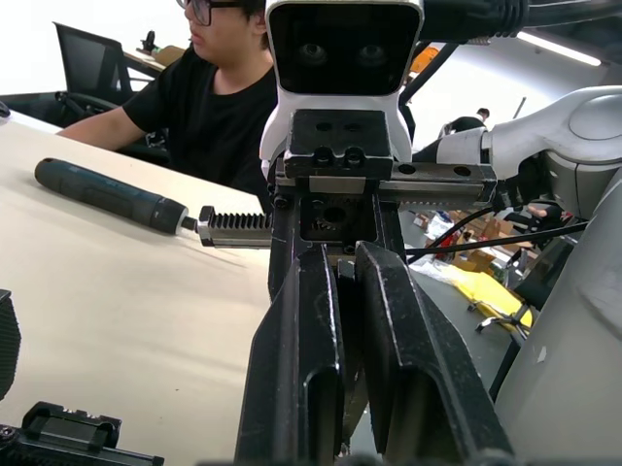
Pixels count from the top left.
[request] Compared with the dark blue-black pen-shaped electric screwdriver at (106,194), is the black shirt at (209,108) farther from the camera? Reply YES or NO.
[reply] YES
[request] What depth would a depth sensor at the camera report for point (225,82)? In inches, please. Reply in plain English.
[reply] The depth of point (225,82) is 34.6 in.
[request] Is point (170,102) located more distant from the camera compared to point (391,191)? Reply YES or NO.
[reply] YES
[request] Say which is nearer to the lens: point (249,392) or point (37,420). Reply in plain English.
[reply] Of point (249,392) and point (37,420), the shallower in depth is point (249,392).
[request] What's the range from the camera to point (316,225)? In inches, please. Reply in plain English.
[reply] The picture puts point (316,225) at a depth of 5.2 in.
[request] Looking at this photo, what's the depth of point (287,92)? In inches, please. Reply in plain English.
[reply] Point (287,92) is at a depth of 5.6 in.
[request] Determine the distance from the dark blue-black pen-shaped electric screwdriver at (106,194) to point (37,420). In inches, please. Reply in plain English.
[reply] A straight line from the dark blue-black pen-shaped electric screwdriver at (106,194) to point (37,420) would be 13.4 in long.
